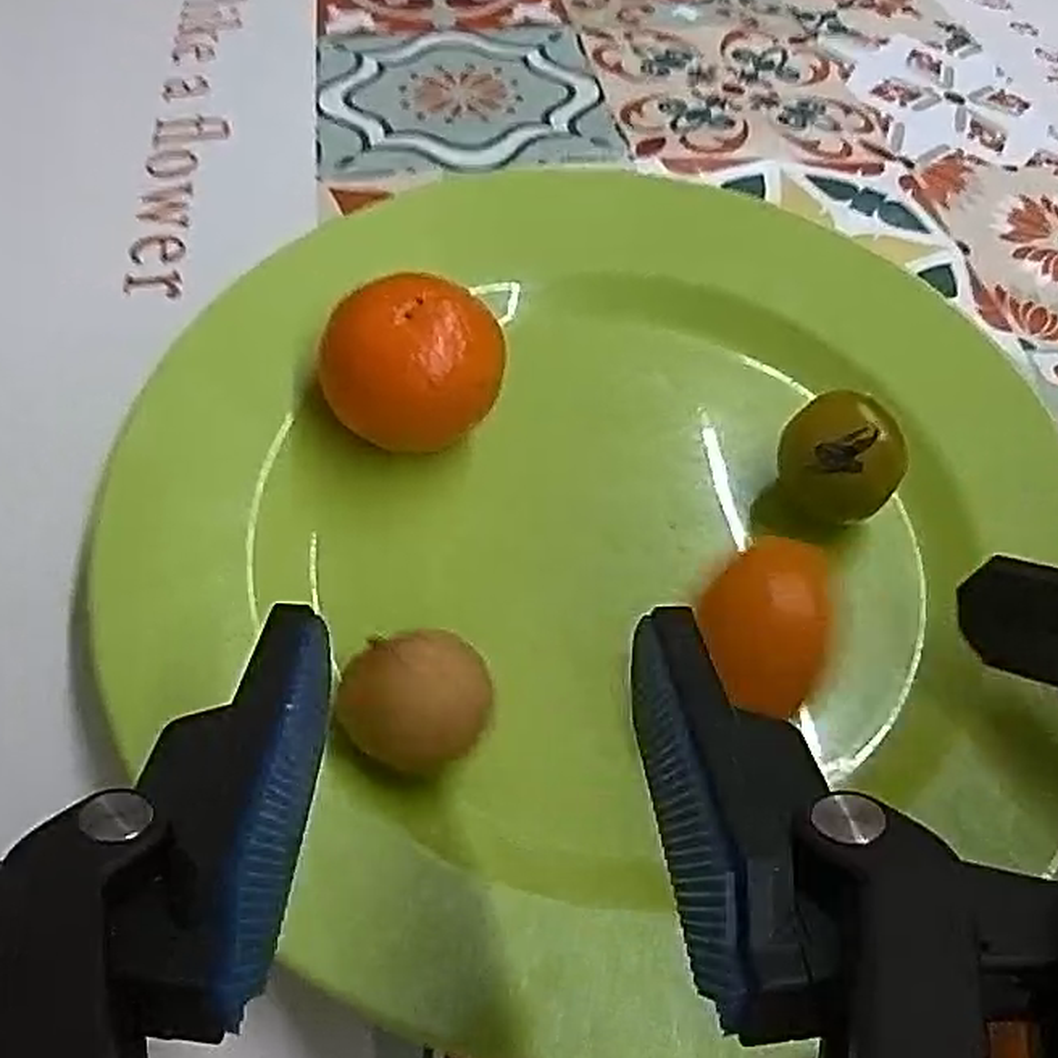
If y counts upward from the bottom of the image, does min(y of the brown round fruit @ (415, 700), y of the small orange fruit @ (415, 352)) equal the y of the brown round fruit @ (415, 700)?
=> yes
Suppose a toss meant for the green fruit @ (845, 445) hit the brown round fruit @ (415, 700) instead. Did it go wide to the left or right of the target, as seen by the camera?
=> left
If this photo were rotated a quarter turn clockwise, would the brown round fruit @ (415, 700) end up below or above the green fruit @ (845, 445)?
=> above
